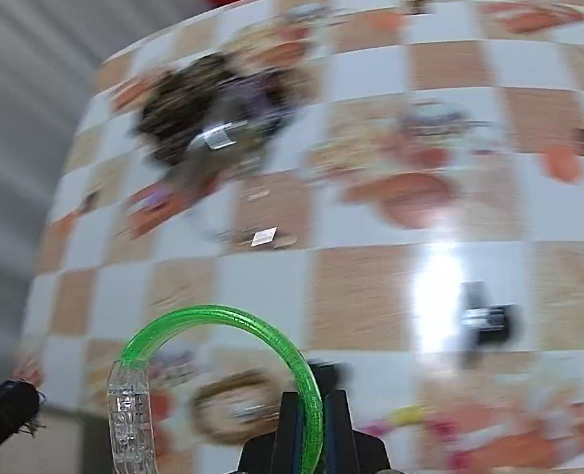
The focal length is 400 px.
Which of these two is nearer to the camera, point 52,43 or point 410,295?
point 410,295

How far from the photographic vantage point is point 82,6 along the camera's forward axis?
0.658 m

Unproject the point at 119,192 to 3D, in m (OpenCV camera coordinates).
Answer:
(-0.168, -0.048, 0.363)

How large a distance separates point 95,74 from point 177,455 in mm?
772

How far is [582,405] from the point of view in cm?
14.9

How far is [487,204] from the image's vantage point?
0.714 feet

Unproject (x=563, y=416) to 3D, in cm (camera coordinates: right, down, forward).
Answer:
(13.9, 8.6, 15.2)

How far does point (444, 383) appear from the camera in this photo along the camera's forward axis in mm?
185

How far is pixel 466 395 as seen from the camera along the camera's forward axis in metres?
0.178

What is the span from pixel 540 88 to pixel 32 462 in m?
0.535

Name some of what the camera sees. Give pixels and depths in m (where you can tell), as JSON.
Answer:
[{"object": "checked table", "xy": [579, 175], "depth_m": 0.201}, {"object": "green bangle", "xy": [217, 316]}]

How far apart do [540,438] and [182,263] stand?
0.260 meters

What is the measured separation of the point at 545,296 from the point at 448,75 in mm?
180

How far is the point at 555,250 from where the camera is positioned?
0.623 ft

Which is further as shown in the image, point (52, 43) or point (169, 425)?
point (52, 43)

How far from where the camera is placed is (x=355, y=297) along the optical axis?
0.738 feet

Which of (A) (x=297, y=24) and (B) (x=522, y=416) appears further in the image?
(A) (x=297, y=24)

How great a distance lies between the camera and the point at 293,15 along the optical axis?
0.375m
